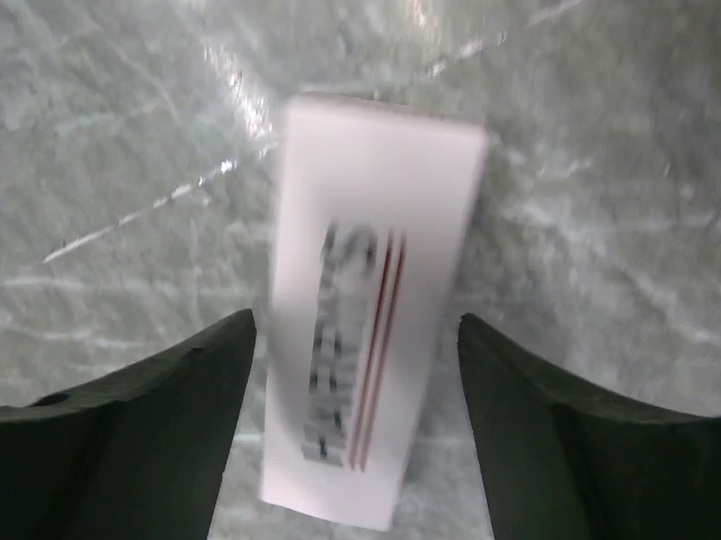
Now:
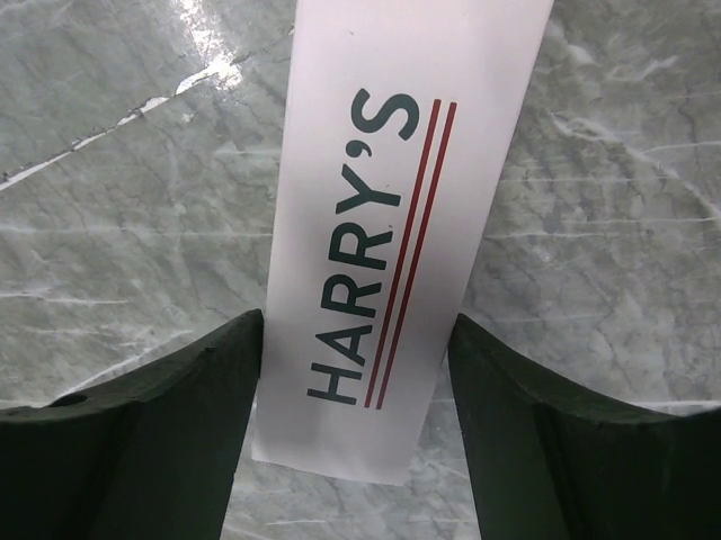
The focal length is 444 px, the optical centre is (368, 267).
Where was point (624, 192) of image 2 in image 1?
[561, 266]
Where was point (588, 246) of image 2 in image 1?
[536, 309]
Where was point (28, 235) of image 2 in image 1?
[78, 289]
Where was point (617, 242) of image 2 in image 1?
[560, 305]
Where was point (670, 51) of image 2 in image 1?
[587, 156]
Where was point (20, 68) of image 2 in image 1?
[84, 164]
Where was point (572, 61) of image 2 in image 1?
[509, 164]
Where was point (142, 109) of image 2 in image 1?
[172, 194]
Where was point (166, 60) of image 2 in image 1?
[191, 158]
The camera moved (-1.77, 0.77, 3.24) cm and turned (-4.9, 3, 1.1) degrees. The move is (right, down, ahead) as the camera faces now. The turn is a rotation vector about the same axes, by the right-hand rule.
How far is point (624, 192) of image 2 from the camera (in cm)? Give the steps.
Same point in image 1: (561, 266)
Lens distortion: small
With the camera's turn undone = (561, 266) rotated by (4.9, -3, -1.1) degrees = (534, 225)
Shift in x = 534 - 624 = -90 px
Pixels from centre = 534 - 368 = 166 px
Depth = (focal length × move right - pixels from centre × move ahead) / shift = (444 × (-1.77) - 166 × 3.24) / (-90) = (-785.88 - 537.84) / (-90) = -1323.72 / (-90) = 14.7 cm
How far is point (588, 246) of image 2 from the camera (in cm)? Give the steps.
Same point in image 1: (536, 309)
Lens distortion: small
With the camera's turn undone = (536, 309) rotated by (4.9, -3, -1.1) degrees = (510, 268)
Shift in x = 510 - 588 = -78 px
Pixels from centre = 510 - 368 = 142 px
Depth = (focal length × move right - pixels from centre × move ahead) / shift = (444 × (-1.77) - 142 × 3.24) / (-78) = (-785.88 - 460.08) / (-78) = -1245.96 / (-78) = 16.0 cm
